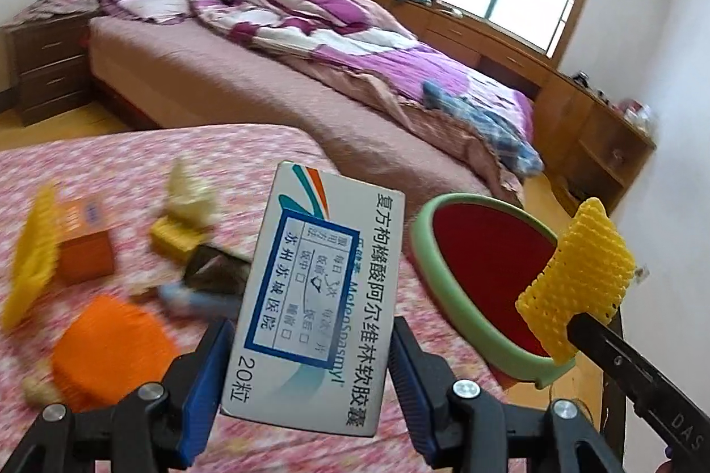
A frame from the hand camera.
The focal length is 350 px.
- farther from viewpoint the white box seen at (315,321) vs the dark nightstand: The dark nightstand
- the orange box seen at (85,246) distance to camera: 20.4 cm
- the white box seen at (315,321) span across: 4.8 cm
